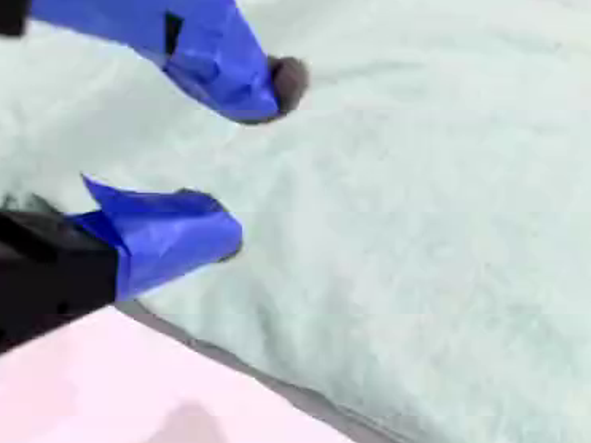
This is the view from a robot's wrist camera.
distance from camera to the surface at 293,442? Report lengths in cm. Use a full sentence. Relative to the camera, the surface at 293,442 sits at a depth of 14.1 centimetres.
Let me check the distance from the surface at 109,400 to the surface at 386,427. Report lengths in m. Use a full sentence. The straight-line distance between the surface at 109,400 and the surface at 386,427 is 0.060 metres.
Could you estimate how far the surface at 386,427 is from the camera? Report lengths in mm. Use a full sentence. Along the camera's viewing axis, the surface at 386,427 is 145 millimetres out.
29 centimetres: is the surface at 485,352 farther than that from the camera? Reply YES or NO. NO
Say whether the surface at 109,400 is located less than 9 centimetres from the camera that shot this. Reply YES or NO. NO
